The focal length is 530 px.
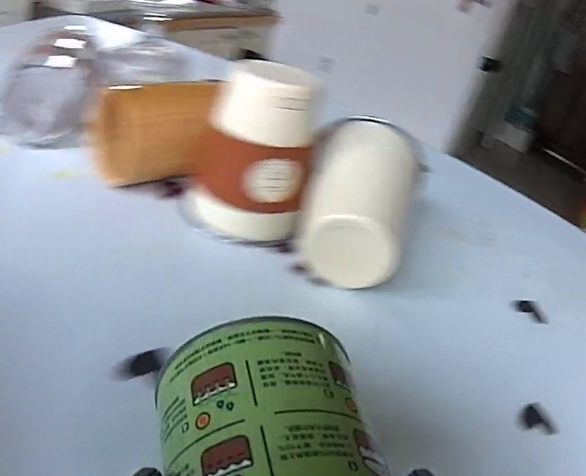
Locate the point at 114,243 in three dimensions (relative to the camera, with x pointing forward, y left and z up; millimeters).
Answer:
(305, 107, 0)

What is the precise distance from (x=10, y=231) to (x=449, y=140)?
2473mm

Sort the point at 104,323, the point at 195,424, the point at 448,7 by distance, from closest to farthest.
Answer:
the point at 195,424 < the point at 104,323 < the point at 448,7

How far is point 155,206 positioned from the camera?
349 mm

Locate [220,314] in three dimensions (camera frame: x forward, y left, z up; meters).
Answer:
(0.275, 0.038, -0.040)

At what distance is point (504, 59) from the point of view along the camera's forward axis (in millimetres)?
2692

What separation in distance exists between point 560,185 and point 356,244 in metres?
3.49

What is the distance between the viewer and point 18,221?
0.30m

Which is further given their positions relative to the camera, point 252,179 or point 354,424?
point 252,179

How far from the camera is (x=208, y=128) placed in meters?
0.33

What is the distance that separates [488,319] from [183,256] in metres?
0.20

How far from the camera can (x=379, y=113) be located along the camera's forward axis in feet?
8.73

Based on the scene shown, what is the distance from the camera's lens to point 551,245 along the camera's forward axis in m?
0.48

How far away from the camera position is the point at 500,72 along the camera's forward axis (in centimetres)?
273.2

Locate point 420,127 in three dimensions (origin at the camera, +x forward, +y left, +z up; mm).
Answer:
(2571, -634, 574)

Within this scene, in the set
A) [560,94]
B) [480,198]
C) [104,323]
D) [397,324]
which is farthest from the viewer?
[560,94]

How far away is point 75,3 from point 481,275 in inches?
77.83

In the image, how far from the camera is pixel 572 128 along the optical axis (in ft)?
12.28

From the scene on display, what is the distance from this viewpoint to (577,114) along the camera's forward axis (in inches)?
145.31

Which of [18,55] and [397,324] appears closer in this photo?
[397,324]

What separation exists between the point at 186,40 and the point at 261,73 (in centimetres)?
209.3

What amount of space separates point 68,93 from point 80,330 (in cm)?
21.5

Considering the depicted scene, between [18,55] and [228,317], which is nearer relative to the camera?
[228,317]
